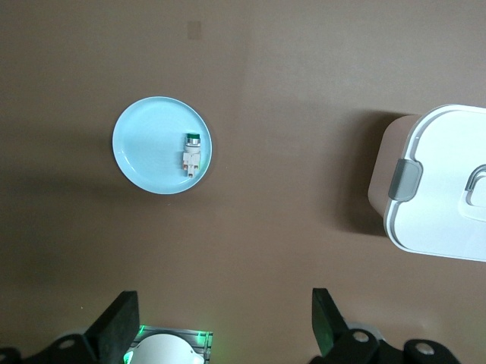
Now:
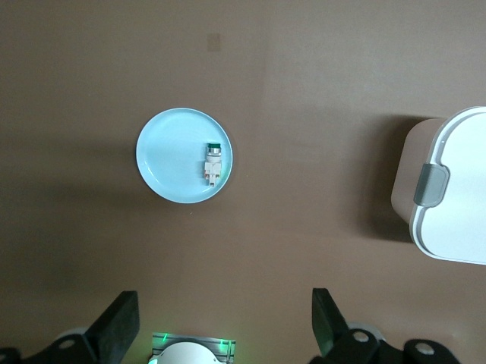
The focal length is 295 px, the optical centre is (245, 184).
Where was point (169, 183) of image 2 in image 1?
[147, 174]
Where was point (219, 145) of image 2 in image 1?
[198, 136]
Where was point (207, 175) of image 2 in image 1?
[186, 166]
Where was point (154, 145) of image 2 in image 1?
[131, 134]
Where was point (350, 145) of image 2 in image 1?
[329, 140]
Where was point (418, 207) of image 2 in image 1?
[392, 201]
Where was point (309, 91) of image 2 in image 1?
[290, 84]
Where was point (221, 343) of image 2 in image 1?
[198, 334]
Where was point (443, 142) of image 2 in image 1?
[417, 138]
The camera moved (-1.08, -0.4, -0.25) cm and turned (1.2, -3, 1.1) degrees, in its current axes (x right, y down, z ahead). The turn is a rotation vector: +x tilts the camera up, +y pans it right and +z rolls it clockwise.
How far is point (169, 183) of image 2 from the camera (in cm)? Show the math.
Same point in image 1: (147, 174)
Lens distortion: small
Without the rotation = (147, 174) rotated by (-1.2, 3, -1.1) degrees = (164, 182)
Parallax in x = 164 - 169 = -5 px, too small to triangulate
Estimated depth: about 59.2 cm
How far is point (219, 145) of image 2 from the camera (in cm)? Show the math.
Same point in image 1: (198, 136)
Lens distortion: small
Without the rotation = (198, 136) rotated by (-1.2, 3, -1.1) degrees = (213, 143)
Parallax in x = 213 - 219 = -6 px, too small to triangulate
Estimated depth: about 55.1 cm
